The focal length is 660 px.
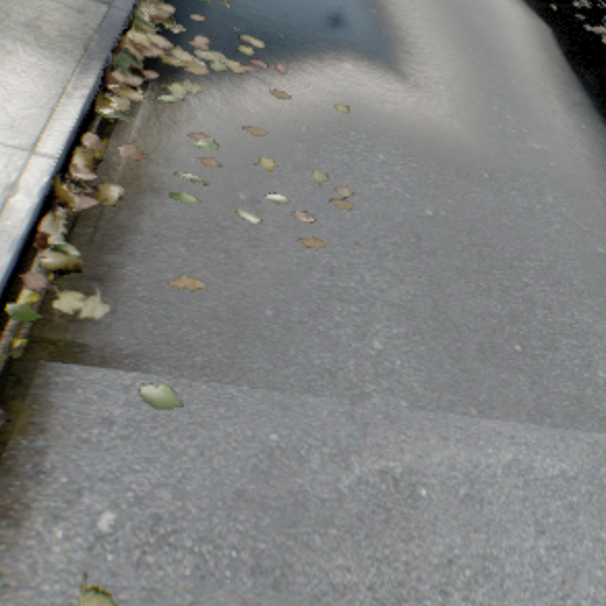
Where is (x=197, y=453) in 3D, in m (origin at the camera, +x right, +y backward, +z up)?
(-0.44, -3.37, -0.65)

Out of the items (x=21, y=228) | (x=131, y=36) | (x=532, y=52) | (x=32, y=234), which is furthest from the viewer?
(x=532, y=52)

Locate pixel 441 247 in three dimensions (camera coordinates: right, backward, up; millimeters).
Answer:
(1045, -4854, 420)

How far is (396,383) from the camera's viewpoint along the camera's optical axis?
395 centimetres

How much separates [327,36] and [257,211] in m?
2.89

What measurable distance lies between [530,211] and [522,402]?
2078mm

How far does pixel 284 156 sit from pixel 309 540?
2738mm

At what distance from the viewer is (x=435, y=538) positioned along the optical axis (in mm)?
3433

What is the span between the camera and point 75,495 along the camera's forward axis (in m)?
3.13

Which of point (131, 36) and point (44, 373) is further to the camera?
point (131, 36)

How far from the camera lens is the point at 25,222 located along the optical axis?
3644 millimetres

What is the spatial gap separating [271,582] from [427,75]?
514 centimetres

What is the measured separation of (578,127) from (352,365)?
15.8 ft

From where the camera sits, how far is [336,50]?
20.6ft

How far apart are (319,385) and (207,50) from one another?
3.21 meters

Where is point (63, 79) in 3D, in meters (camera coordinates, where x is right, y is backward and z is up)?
(-1.51, -4.42, 1.46)

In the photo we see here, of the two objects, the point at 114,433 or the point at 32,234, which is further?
the point at 32,234

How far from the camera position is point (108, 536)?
3.06 metres

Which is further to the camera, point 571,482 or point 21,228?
point 571,482

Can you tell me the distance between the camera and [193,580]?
3.05m

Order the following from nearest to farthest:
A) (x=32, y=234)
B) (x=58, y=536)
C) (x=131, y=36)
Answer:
(x=58, y=536)
(x=32, y=234)
(x=131, y=36)

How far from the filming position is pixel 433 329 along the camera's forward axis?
14.1ft

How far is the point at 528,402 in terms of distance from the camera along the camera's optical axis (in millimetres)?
4152
